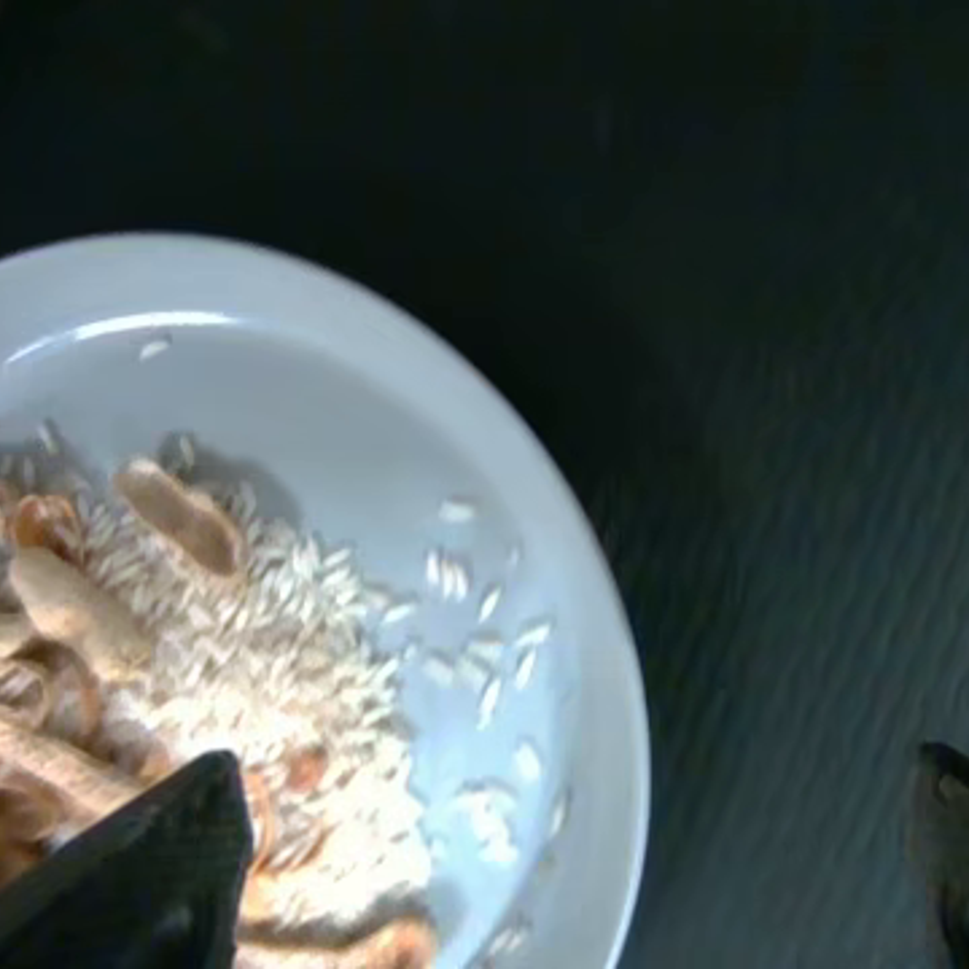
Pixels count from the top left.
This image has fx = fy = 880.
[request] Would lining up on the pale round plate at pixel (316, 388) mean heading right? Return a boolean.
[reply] False
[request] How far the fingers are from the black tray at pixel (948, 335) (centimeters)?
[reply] I'd put it at 10.9 cm.
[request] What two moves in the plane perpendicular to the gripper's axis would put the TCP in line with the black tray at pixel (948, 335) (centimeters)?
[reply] Move 6.6 cm to the right and 2.8 cm up.
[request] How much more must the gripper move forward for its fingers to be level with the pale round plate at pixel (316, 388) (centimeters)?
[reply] That'd be 8.5 cm.
